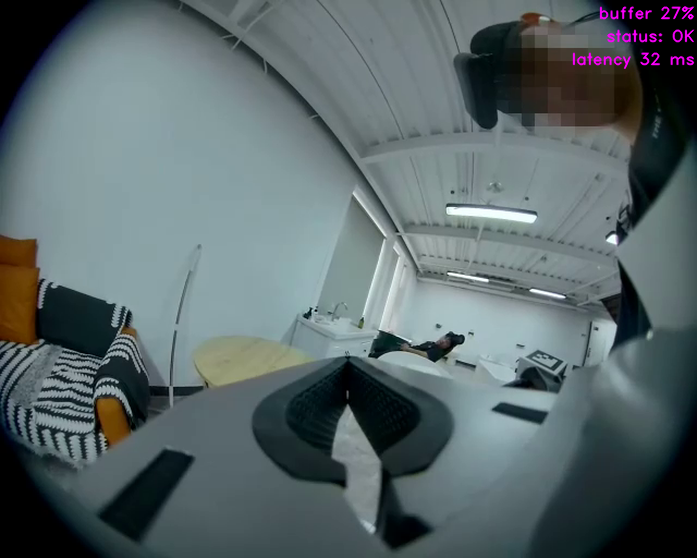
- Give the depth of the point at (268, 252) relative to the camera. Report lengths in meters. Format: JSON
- {"value_m": 1.16}
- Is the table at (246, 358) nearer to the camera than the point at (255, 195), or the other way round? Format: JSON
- {"value": "table at (246, 358)"}
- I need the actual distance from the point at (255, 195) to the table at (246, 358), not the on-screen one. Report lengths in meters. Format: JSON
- {"value_m": 1.03}
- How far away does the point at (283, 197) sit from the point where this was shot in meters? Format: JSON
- {"value_m": 1.17}
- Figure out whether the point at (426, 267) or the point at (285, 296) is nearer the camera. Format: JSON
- {"value": "point at (285, 296)"}
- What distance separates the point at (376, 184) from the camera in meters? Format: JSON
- {"value_m": 1.90}
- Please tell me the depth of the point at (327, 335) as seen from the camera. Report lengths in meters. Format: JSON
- {"value_m": 1.28}
